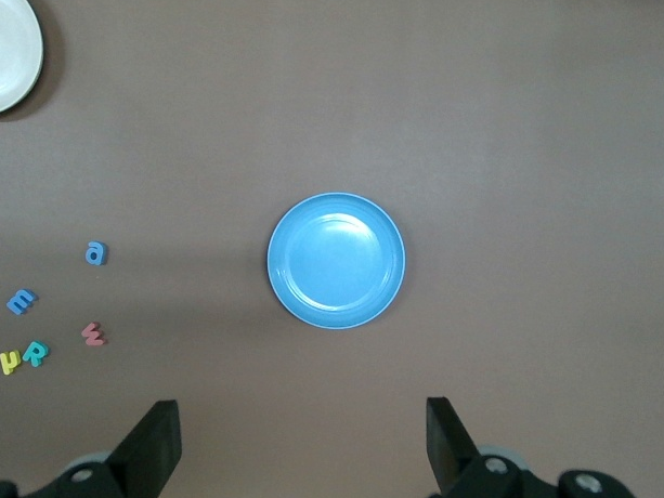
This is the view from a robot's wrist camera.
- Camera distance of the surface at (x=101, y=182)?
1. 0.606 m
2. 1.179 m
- 1.
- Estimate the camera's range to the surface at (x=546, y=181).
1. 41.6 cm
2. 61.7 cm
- 2.
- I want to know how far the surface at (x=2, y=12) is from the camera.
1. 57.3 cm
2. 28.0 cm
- 1.
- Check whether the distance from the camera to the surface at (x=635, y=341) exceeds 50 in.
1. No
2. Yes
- 1.
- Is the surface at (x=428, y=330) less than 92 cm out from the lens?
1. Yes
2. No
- 1.
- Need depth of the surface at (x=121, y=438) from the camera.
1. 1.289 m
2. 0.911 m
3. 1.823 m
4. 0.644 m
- 4.
